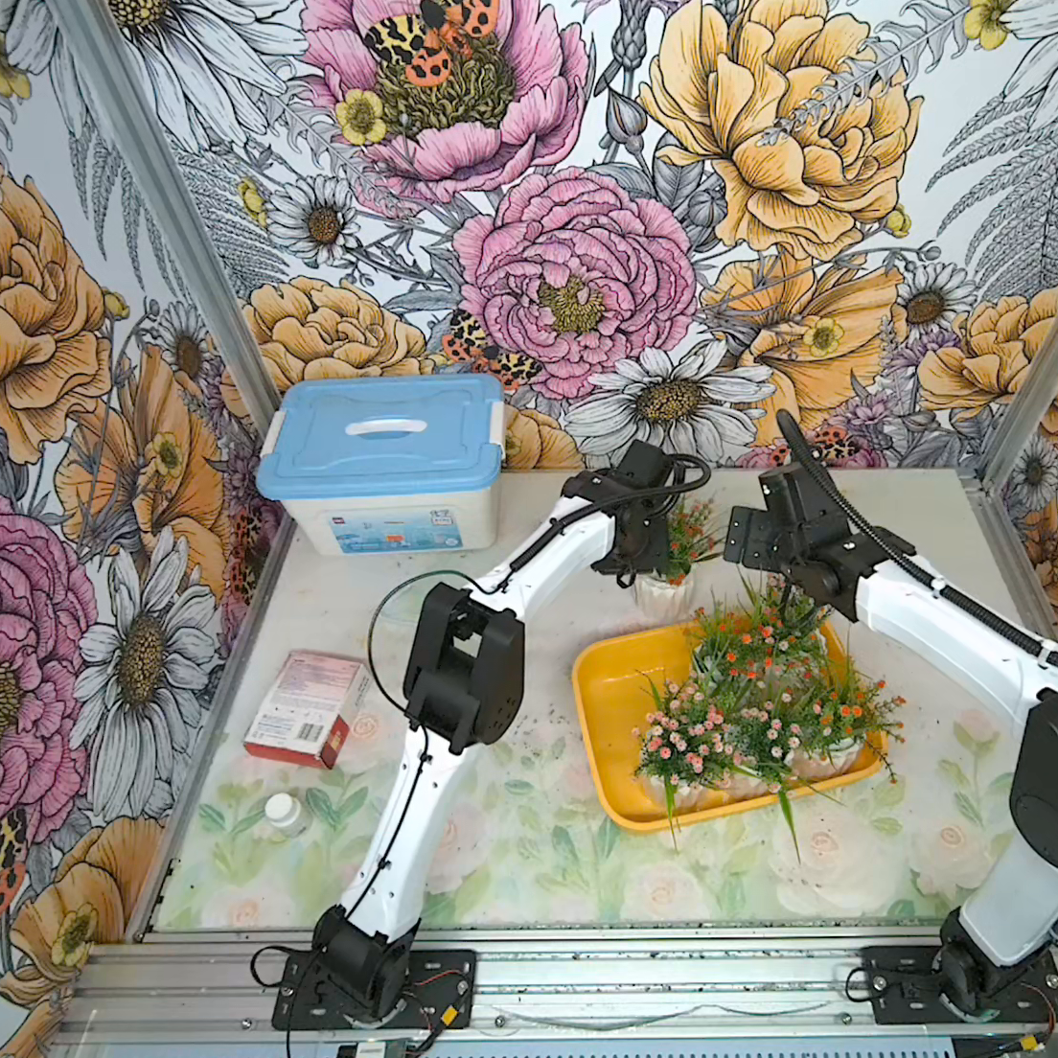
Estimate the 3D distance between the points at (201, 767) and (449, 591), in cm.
58.4
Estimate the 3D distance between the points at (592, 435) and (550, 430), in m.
0.072
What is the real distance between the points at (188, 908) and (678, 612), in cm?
68.1
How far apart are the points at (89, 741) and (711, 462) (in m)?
0.951
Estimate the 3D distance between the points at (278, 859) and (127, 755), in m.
0.211
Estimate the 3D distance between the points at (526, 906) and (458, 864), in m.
0.093
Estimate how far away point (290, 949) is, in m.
0.747
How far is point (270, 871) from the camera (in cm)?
83.7
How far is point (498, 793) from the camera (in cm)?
89.5
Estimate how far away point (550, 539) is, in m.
0.697
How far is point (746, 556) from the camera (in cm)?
82.2
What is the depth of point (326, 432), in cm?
104.8
